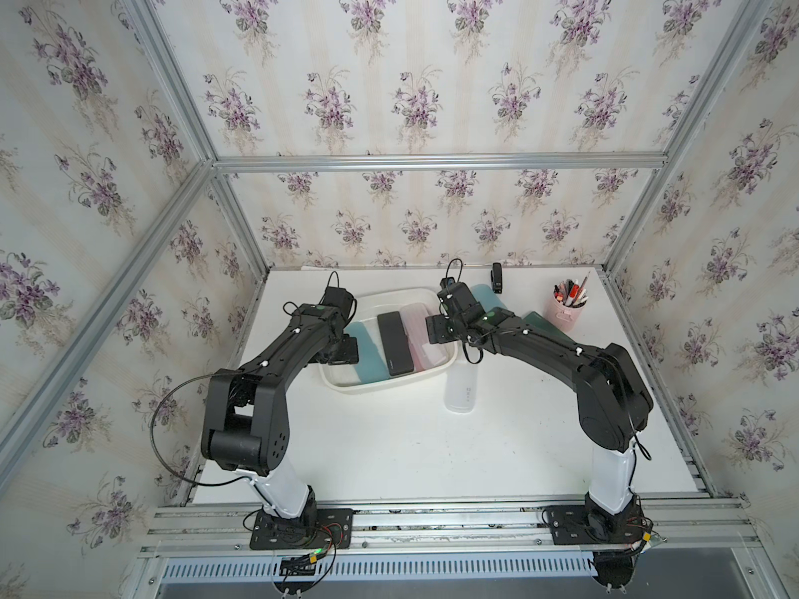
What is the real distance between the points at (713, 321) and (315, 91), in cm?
108.4
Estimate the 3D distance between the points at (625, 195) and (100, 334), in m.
1.27
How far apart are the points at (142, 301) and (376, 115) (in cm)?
66.9
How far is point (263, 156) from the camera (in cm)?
96.3
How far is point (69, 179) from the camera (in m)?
0.60
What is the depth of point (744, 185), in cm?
77.7
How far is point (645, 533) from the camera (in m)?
0.71
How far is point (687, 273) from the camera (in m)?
0.94
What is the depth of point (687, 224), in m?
0.95
